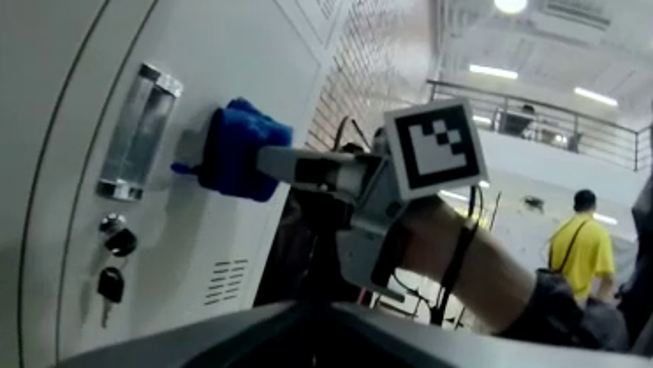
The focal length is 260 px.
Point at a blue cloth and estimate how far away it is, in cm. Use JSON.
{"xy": [242, 127], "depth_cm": 21.6}
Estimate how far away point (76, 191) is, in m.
0.15
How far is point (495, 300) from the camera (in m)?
0.17
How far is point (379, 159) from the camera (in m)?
0.19
